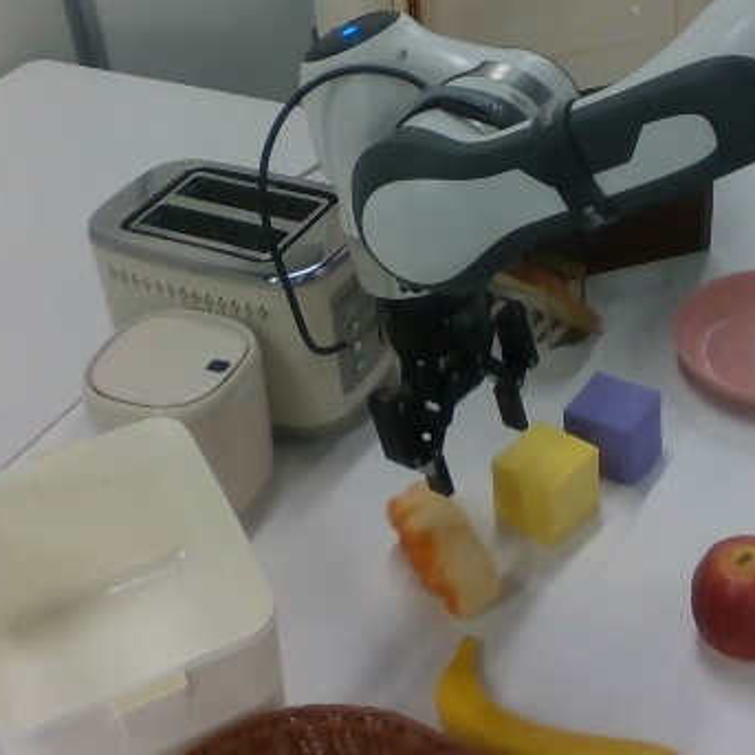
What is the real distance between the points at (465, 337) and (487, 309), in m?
0.03
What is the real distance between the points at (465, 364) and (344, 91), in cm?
24.0
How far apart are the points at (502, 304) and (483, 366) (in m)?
0.05
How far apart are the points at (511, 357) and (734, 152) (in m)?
0.39
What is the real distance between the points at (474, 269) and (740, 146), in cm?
16.5
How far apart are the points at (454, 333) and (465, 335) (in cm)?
0.9
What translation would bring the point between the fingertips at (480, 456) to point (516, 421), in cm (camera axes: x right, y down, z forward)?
2.7, -2.4, 1.4
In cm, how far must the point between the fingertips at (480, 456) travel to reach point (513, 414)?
4.1
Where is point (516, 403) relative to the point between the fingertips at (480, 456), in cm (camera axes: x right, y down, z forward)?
2.6, -3.9, 0.2
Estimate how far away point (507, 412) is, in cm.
102.1
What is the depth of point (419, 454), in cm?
93.9
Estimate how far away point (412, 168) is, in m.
0.73
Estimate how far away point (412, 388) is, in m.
0.93
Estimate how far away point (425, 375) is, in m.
0.93
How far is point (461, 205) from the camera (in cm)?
72.0
